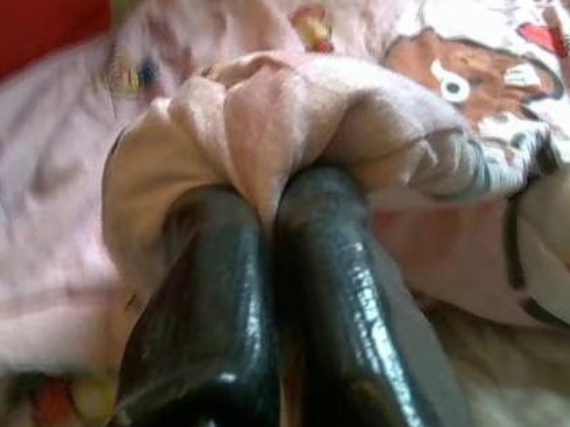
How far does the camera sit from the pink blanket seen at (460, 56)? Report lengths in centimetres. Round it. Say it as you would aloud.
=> Sixty-three centimetres
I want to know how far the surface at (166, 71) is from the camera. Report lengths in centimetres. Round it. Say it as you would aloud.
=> Sixty-four centimetres
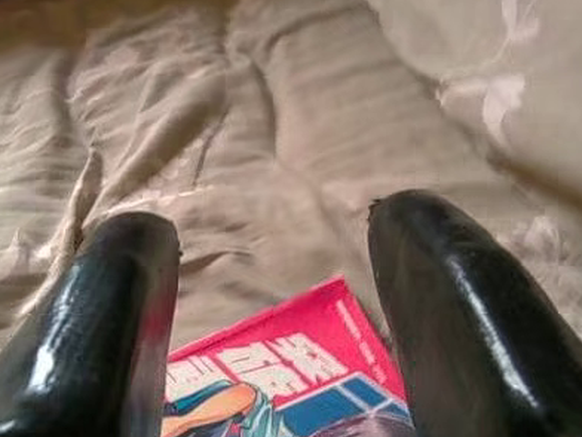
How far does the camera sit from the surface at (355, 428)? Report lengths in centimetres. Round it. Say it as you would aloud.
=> Twenty-four centimetres
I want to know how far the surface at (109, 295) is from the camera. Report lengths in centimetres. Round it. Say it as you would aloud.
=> Seven centimetres
